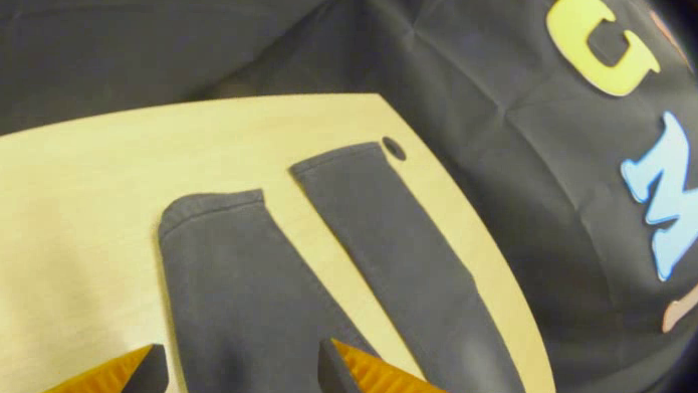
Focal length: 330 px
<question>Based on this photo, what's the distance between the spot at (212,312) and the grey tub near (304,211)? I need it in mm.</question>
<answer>Can't see any grey tub.</answer>
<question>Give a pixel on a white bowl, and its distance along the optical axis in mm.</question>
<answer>No white bowl in this image.</answer>
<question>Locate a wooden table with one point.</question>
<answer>(35,225)</answer>
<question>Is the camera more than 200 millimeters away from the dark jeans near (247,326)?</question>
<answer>Yes.</answer>
